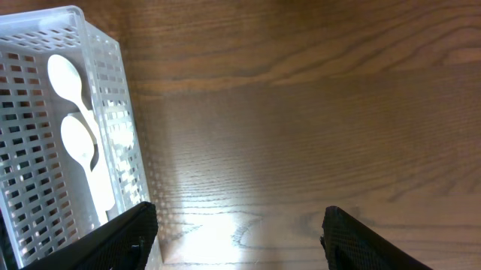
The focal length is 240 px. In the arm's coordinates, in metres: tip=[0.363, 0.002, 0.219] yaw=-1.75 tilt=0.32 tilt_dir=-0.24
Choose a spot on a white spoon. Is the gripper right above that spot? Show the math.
White spoon: at (76, 137)
Spot straight below the gripper: (235, 140)
Offset right in the image: about -0.202 m
Offset up in the image: about 0.005 m
Image right, in the arm's axes = (cos(yaw), sin(yaw)) = (cos(-1.75), sin(-1.75)) = (-0.178, -0.984)
Image up, in the arm's axes = (-sin(yaw), cos(yaw)) = (0.984, -0.178)
Move = offset right * image right + offset up * image up = -0.202 * (-0.178, -0.984) + 0.005 * (0.984, -0.178) = (0.041, 0.198) m
Goal = tip + move = (0.363, 0.002) + (0.041, 0.198) = (0.404, 0.200) m
Distance to move = sqrt(0.041^2 + 0.198^2) = 0.202 m
Lined up (within 0.02 m)? 0.202 >= 0.02, so no
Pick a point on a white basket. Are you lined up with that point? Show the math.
White basket: at (46, 202)
Spot straight below the gripper: (235, 140)
Offset right in the image: about -0.229 m
Offset up in the image: about -0.071 m
Image right, in the arm's axes = (cos(yaw), sin(yaw)) = (cos(-1.75), sin(-1.75)) = (-0.178, -0.984)
Image up, in the arm's axes = (-sin(yaw), cos(yaw)) = (0.984, -0.178)
Move = offset right * image right + offset up * image up = -0.229 * (-0.178, -0.984) + (-0.071) * (0.984, -0.178) = (-0.029, 0.238) m
Goal = tip + move = (0.363, 0.002) + (-0.029, 0.238) = (0.334, 0.240) m
Distance to move = sqrt((-0.029)^2 + 0.238^2) = 0.240 m
Lined up (within 0.02 m)? 0.240 >= 0.02, so no
